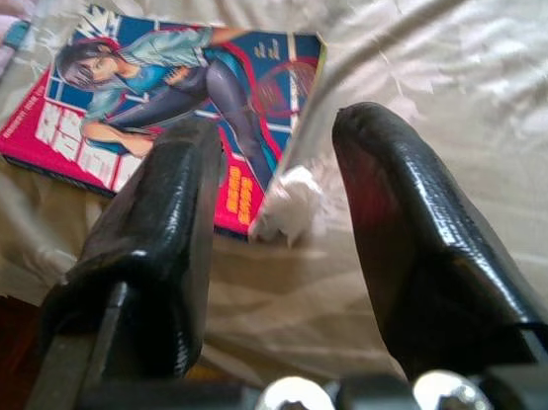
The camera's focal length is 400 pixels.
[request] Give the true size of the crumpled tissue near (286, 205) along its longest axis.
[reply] Roughly 4.5 centimetres.
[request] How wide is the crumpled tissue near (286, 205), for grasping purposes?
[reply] Somewhere near 3.1 centimetres.
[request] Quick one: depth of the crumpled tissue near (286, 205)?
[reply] Estimated at 22.6 centimetres.
